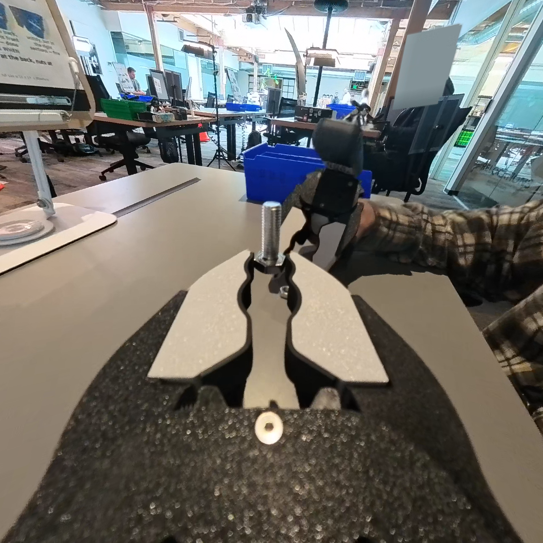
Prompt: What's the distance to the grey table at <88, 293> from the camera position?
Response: 0.27 metres

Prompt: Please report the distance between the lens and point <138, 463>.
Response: 0.04 metres

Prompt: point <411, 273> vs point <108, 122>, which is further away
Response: point <108, 122>

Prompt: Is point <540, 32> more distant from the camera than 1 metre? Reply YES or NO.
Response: YES

